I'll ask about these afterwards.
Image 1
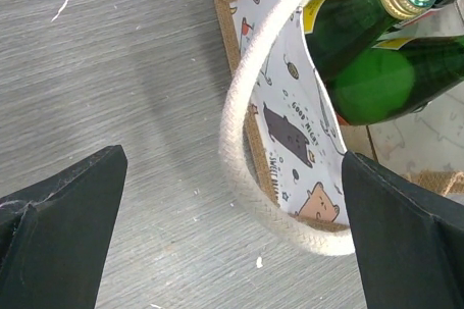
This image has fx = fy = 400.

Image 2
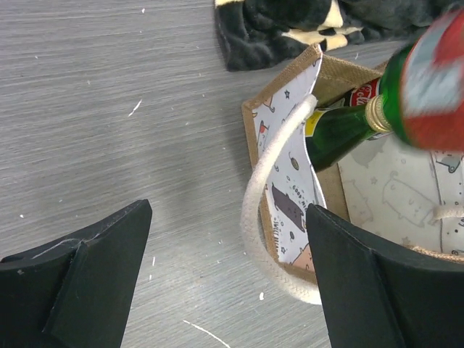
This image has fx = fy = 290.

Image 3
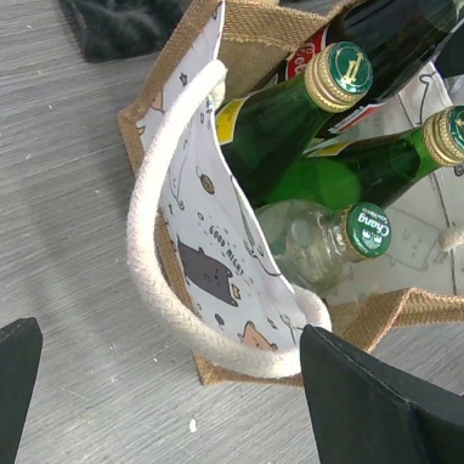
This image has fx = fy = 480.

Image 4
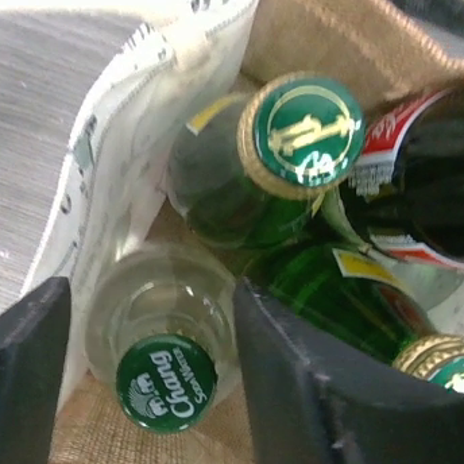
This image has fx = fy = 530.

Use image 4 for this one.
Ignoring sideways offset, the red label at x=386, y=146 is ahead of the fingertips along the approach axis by 4 cm.
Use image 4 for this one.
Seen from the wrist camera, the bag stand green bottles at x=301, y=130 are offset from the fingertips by 3 cm to the right.
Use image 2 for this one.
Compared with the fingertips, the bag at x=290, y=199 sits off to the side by 6 cm to the right.
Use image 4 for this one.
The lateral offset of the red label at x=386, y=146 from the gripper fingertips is 7 cm to the right.
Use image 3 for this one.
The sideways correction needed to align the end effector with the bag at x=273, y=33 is 6 cm to the right.
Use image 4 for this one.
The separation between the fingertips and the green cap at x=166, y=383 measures 3 cm.
